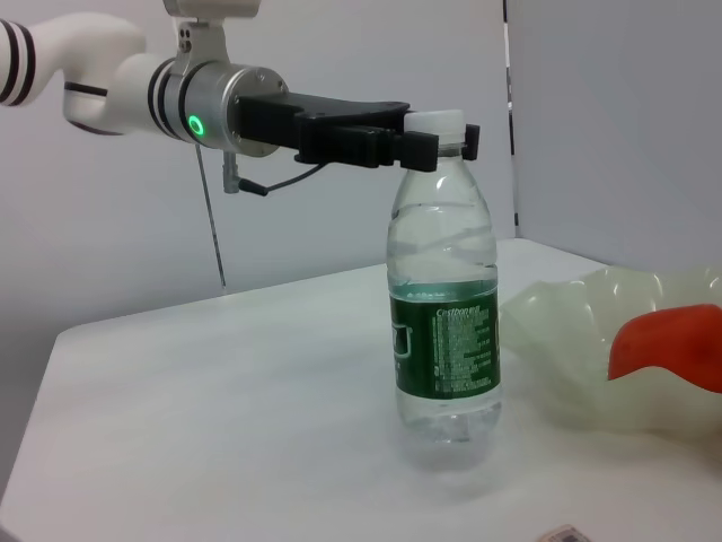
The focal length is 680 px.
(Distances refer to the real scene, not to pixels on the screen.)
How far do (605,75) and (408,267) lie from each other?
18.23 inches

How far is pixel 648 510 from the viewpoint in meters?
0.358

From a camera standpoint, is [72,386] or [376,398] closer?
[376,398]

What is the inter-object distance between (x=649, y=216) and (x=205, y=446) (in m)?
0.492

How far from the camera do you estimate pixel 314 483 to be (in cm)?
41.8

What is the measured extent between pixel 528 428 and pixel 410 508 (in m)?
0.111

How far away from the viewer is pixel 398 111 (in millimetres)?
376

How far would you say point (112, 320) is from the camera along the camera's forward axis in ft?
2.603

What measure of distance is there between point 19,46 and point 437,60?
1.771 feet

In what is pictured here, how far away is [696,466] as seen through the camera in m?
0.390

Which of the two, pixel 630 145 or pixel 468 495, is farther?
pixel 630 145

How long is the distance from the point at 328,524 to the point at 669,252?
1.554 ft

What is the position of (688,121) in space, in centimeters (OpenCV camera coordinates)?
(29.2, -13.8, 63.0)

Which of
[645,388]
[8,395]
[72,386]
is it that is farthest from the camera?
[8,395]

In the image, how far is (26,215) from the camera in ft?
2.542

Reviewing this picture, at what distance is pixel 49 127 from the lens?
30.15 inches

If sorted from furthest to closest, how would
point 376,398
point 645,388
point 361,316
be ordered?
1. point 361,316
2. point 376,398
3. point 645,388

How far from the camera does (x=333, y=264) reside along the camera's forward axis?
902 millimetres

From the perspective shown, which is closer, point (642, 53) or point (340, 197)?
point (642, 53)

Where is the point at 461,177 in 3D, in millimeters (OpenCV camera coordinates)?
(51, -51, 371)

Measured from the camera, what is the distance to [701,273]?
0.547 meters

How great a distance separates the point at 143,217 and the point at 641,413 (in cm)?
61.4

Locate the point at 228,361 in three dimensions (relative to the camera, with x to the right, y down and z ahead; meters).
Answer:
(-0.128, 0.082, 0.628)
